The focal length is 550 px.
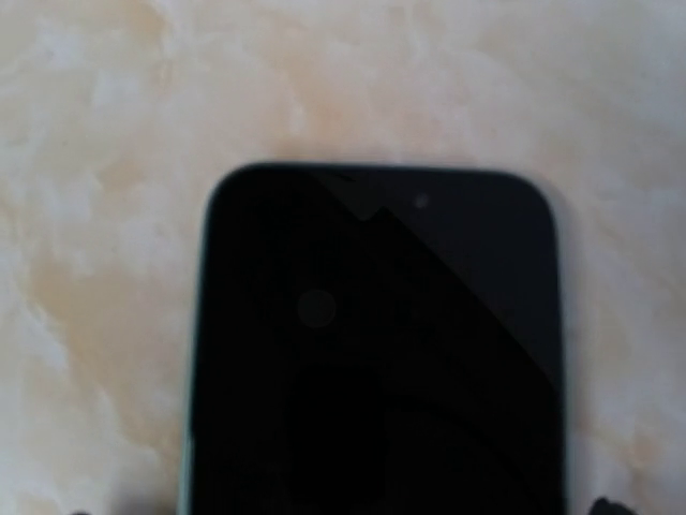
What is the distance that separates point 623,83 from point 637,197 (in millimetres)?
33

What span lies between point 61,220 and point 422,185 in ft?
0.259

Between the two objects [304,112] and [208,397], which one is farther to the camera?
[304,112]

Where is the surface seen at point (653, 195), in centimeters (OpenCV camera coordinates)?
(7.7, -1.5, 12.1)

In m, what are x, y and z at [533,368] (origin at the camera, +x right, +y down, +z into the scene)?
(0.036, 0.020, 0.097)

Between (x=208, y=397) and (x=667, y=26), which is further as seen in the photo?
(x=667, y=26)

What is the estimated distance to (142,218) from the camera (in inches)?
4.52

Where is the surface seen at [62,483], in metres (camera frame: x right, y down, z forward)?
(-0.055, 0.045, 0.098)

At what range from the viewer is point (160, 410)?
10.3 cm

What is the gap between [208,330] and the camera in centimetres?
9.9

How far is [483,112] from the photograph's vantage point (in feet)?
0.413

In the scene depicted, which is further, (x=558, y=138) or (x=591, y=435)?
(x=558, y=138)

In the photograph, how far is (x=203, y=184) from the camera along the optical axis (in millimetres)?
118

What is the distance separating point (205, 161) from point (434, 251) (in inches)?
2.16

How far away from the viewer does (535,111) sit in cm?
12.7

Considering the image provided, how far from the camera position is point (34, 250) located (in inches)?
4.41

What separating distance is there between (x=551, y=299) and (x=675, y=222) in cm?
4.7

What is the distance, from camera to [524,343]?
0.320ft

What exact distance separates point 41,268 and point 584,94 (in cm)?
13.6

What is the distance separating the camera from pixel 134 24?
0.131 m

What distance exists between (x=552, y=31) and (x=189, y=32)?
95mm
